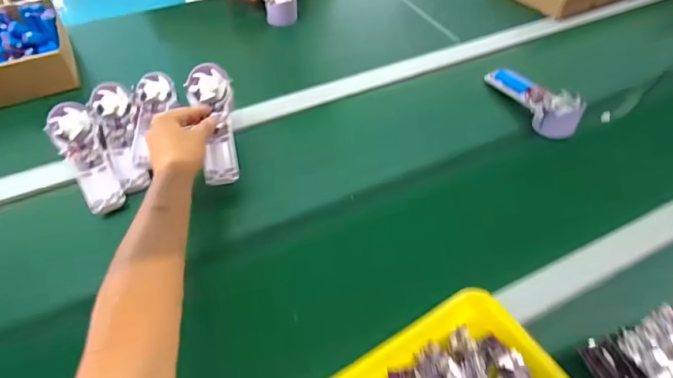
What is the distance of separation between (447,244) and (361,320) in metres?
0.288

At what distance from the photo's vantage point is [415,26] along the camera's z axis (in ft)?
3.219

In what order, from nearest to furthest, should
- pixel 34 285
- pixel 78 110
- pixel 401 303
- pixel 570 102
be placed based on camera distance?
pixel 78 110
pixel 570 102
pixel 34 285
pixel 401 303

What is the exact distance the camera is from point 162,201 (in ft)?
1.263

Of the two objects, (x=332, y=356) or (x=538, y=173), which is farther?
(x=332, y=356)

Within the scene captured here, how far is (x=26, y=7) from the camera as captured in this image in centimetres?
68.8

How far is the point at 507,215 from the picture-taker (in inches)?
30.82

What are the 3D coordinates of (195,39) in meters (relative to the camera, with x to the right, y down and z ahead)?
(-0.339, -0.358, 0.948)

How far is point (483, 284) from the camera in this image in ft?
2.726

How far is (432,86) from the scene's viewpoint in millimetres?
869

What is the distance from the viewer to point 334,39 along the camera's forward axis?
1.022 metres

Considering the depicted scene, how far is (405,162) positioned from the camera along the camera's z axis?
0.933 metres

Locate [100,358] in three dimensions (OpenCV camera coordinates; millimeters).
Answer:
(-157, 112, 250)

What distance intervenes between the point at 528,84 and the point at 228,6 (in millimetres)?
667

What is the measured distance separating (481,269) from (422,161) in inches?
10.36

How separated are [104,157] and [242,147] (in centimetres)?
46.7

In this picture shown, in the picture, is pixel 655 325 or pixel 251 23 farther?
pixel 251 23

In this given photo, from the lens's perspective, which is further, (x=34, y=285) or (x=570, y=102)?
(x=34, y=285)

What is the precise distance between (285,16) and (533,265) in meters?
0.688

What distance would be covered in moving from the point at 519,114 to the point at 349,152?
1.315ft

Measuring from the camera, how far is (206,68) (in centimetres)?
58.0

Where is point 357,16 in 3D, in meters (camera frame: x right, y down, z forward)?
(0.050, -0.430, 1.012)

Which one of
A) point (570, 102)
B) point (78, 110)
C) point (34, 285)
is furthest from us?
point (34, 285)
